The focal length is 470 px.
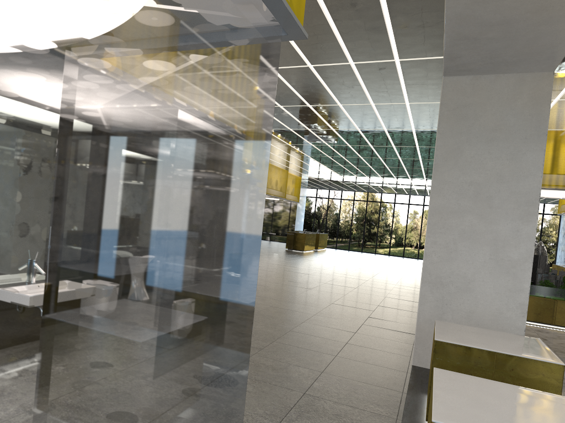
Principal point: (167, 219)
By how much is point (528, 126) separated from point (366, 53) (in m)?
3.09

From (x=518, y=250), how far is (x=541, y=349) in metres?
2.68

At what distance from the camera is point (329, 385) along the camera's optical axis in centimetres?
719

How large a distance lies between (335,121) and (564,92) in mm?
6219

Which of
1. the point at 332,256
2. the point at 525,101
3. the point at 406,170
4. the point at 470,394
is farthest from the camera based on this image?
the point at 332,256

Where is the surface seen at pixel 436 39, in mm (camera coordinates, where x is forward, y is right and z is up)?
(8309, 4742, 3169)

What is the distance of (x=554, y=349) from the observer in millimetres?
11250

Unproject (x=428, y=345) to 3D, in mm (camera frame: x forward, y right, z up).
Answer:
(8635, 4766, -2322)

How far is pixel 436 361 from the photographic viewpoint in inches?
233

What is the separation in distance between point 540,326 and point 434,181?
9.36 meters

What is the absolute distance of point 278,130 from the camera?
60.4 feet

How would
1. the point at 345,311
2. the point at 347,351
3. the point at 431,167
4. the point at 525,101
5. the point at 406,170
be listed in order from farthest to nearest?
the point at 406,170
the point at 431,167
the point at 345,311
the point at 347,351
the point at 525,101

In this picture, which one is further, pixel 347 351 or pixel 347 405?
pixel 347 351

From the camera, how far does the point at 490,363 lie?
18.5 feet

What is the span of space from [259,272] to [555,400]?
17006 millimetres

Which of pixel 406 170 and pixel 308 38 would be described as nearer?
pixel 308 38

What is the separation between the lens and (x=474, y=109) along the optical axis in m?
8.39

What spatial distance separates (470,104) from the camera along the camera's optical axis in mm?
8417

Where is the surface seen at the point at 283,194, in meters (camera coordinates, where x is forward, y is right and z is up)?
(32.56, 7.97, 1.66)

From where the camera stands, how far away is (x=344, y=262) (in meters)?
31.3

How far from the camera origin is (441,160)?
28.3 feet

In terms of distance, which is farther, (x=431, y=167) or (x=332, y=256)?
(x=332, y=256)

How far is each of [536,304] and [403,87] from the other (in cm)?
856
